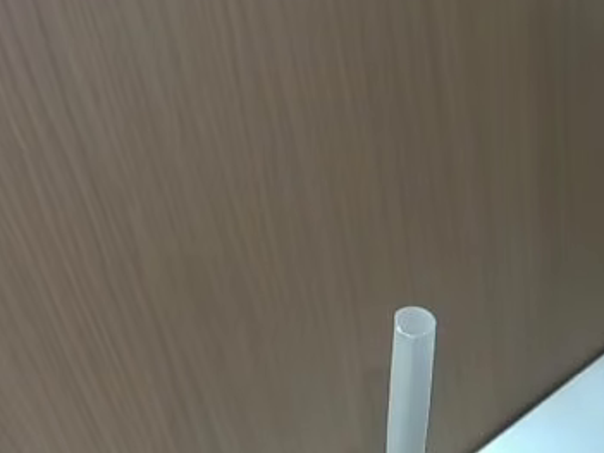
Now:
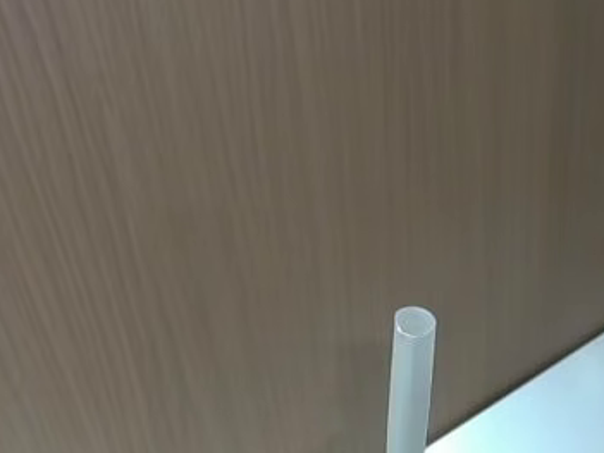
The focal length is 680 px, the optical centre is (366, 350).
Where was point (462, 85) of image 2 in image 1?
[448, 136]
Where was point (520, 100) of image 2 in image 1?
[505, 143]
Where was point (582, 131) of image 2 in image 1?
[567, 164]
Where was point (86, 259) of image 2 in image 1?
[118, 332]
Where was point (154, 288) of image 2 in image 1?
[180, 352]
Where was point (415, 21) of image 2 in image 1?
[400, 85]
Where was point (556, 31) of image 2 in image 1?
[533, 77]
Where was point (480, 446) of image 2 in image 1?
out of view
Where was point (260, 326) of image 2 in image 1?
[279, 376]
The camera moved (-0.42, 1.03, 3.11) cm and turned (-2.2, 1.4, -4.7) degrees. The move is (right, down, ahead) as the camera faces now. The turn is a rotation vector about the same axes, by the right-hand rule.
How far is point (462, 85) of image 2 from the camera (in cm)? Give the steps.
Same point in image 1: (448, 136)
Lens distortion: small
With the camera's turn undone = (448, 136) rotated by (2.2, -1.4, 4.7) degrees = (451, 115)
Shift in y = 115 - 85 = 30 px
Pixels from centre = 115 - 350 = -235 px
Depth = (focal length × move down - pixels from centre × move ahead) / shift = (680 × 1.03 - (-235) × 3.11) / 30 = (700.4 - (-730.85)) / 30 = 1431.25 / 30 = 47.7 cm
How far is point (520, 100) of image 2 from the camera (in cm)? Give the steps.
Same point in image 1: (505, 143)
Lens distortion: small
With the camera's turn undone = (505, 143) rotated by (2.2, -1.4, 4.7) degrees = (507, 127)
Shift in y = 127 - 100 = 27 px
Pixels from centre = 127 - 350 = -223 px
Depth = (focal length × move down - pixels from centre × move ahead) / shift = (680 × 1.03 - (-223) × 3.11) / 27 = (700.4 - (-693.53)) / 27 = 1393.93 / 27 = 51.6 cm
